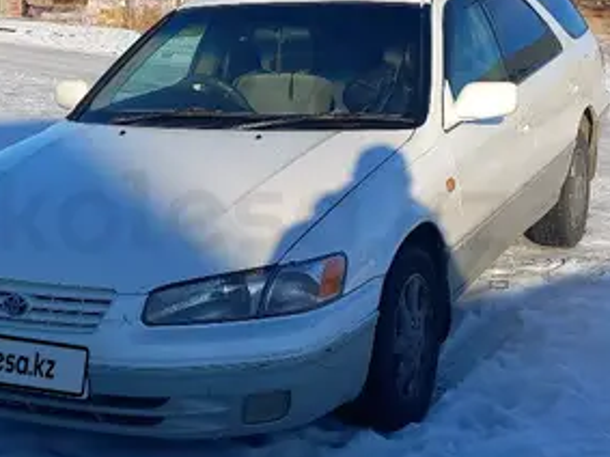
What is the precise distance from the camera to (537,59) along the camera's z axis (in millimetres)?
5894

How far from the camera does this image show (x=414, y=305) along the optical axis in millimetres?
4101

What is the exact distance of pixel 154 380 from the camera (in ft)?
11.0

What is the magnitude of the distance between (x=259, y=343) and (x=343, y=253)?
1.46 feet

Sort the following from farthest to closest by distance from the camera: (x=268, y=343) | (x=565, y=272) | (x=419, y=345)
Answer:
(x=565, y=272) → (x=419, y=345) → (x=268, y=343)

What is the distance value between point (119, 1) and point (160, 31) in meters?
34.2

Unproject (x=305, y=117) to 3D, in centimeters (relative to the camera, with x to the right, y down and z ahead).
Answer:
(0, -45, 450)

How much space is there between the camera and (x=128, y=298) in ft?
11.2

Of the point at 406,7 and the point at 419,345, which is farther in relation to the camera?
the point at 406,7

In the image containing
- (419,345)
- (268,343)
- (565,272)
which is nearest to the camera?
(268,343)

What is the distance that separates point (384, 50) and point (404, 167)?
0.81 meters

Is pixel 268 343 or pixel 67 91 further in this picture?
pixel 67 91

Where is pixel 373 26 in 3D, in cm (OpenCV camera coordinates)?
(30, -87, 485)

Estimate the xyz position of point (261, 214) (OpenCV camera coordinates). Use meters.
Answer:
(-0.14, -0.05, 3.67)

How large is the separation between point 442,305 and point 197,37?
182cm

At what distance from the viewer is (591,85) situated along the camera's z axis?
6.83 meters

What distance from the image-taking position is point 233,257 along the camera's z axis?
11.5ft

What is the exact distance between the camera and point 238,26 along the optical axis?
510cm

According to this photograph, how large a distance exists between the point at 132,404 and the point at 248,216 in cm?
72

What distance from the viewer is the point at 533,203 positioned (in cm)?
556

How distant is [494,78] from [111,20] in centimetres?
2879

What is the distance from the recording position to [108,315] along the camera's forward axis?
3.40m

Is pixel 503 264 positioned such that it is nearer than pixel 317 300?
No
